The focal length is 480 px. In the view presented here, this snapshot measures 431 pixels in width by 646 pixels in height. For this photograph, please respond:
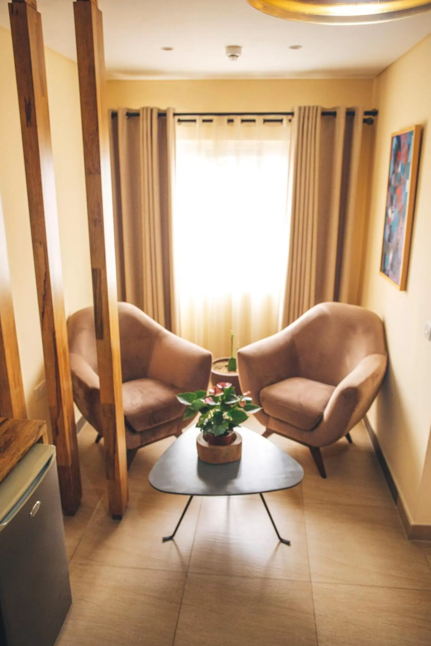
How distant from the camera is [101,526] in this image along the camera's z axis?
2474 mm

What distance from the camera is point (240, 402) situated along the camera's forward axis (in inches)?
91.8

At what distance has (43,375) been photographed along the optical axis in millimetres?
2911

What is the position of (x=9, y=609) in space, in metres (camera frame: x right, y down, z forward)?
(-0.65, 0.90, 1.50)

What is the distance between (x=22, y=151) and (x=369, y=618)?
8.70 feet

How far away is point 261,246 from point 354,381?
1.57m

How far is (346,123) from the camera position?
138 inches

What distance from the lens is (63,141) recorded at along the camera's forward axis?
10.1 feet

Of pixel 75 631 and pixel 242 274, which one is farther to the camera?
pixel 242 274

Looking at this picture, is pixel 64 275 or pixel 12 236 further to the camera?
pixel 64 275

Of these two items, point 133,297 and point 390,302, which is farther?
point 133,297

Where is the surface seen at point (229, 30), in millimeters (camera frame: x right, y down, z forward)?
(73, -1474, 2409)

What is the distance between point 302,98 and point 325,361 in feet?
6.56

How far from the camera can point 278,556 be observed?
2289mm

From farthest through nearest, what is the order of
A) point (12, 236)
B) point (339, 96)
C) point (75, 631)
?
point (339, 96)
point (12, 236)
point (75, 631)

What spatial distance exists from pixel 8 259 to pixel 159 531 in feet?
5.26

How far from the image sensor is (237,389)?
3.69 metres

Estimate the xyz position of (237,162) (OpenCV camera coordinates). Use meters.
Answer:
(0.17, -1.24, 3.69)

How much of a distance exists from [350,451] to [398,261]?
4.18 ft

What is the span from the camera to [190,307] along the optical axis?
406 centimetres

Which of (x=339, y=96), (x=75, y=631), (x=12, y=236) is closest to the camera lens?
(x=75, y=631)

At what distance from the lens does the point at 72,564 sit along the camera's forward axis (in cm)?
223

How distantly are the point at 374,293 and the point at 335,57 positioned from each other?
5.13ft
